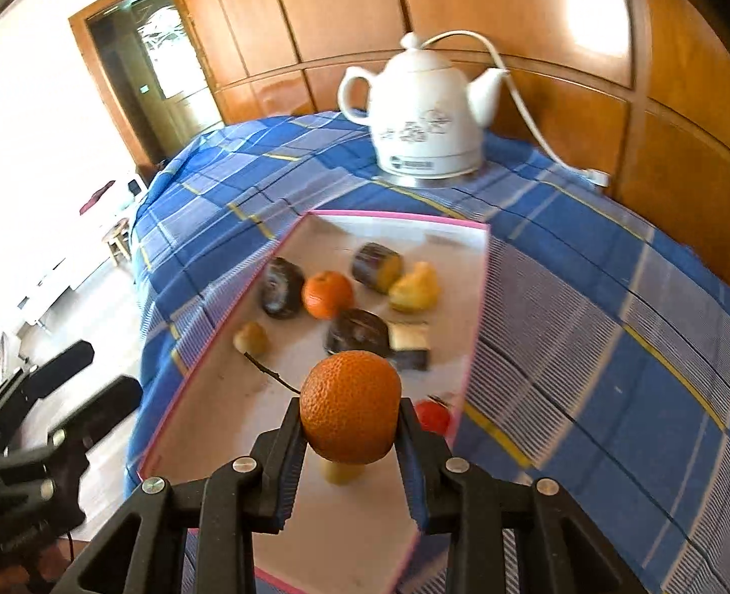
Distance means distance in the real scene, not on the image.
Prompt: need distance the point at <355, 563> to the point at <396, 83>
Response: Looks like 44.0 centimetres.

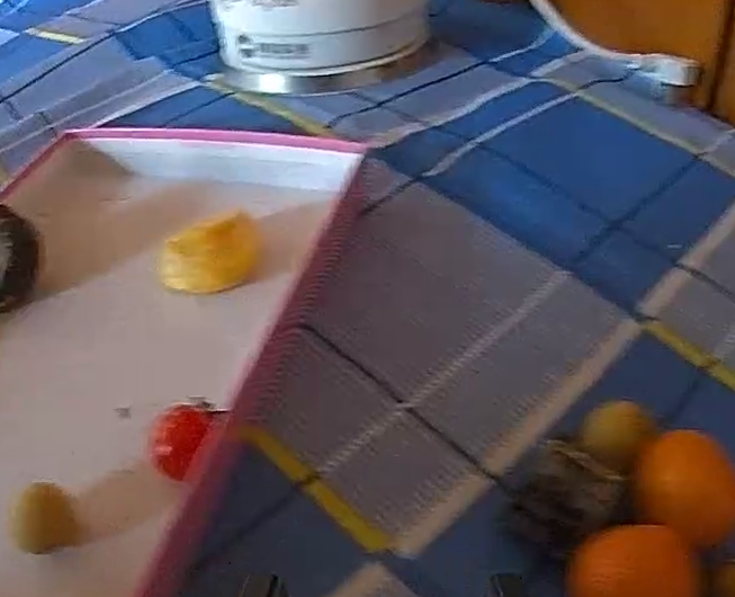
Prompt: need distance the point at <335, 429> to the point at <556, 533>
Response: Looks like 9.1 centimetres.

